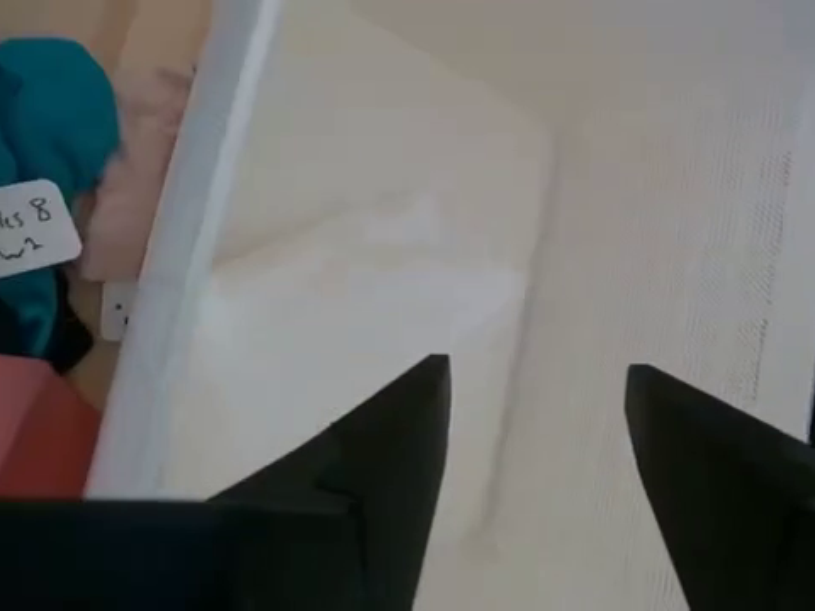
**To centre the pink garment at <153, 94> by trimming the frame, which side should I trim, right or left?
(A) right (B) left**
A

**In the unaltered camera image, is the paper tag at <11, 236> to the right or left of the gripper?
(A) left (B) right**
A

